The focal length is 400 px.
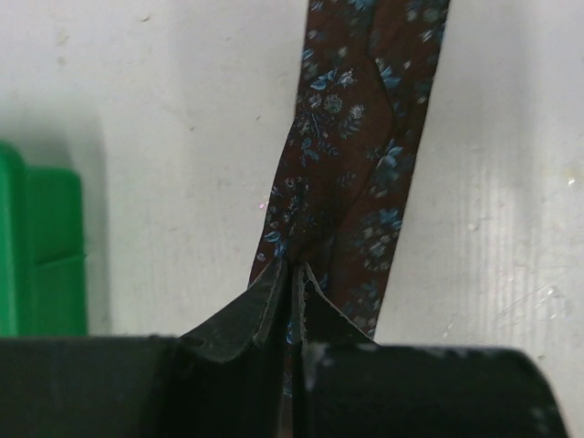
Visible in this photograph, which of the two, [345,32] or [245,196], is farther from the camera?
[245,196]

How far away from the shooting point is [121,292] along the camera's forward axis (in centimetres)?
24.3

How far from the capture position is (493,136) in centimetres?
18.6

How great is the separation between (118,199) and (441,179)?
0.182 m

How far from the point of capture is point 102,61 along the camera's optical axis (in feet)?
0.752

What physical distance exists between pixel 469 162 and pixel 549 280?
70mm

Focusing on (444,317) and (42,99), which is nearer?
(444,317)

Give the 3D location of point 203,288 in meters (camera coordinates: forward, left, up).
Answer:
(0.230, 0.051, -0.040)

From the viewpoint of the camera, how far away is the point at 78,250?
0.239 m

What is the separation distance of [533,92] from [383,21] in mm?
78

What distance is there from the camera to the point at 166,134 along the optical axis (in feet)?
0.738

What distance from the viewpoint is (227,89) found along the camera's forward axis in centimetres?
21.4

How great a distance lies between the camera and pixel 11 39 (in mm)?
241

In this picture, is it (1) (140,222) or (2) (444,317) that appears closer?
(2) (444,317)

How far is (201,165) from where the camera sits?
22.2cm

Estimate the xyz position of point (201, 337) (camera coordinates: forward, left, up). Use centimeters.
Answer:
(7.7, 1.8, -2.3)

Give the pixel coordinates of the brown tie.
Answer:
(349, 182)

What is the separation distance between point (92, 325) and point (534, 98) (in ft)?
0.912
